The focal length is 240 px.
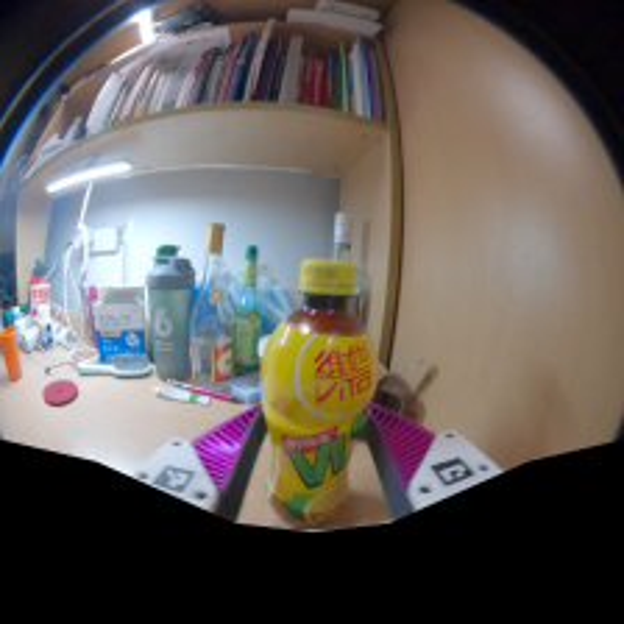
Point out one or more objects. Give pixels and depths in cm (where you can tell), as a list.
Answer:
- grey lidded tumbler (171,318): 35.7 cm
- desk (112,419)
- small red lid (59,394)
- strip light (90,176)
- shelf (224,118): 27.7 cm
- green bottle (246,307): 43.4 cm

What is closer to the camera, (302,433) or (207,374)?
(302,433)

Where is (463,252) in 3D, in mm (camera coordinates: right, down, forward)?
(163, -64, 222)

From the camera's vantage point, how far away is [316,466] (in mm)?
115

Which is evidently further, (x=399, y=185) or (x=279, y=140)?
(x=279, y=140)

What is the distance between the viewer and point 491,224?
17.7cm

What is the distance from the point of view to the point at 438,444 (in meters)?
0.084

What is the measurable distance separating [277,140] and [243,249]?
341 mm

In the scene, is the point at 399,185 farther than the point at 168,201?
No

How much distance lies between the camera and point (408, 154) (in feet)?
1.027

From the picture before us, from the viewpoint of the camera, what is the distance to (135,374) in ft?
1.144

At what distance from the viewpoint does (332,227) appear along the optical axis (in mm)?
696

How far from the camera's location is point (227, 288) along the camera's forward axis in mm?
390

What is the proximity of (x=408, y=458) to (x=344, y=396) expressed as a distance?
4.1cm

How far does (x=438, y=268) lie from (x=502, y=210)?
0.391 feet

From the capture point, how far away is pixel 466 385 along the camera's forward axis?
8.12 inches

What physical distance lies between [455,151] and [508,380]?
260mm

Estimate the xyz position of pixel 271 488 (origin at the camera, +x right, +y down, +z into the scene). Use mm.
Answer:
(-31, 132, 142)
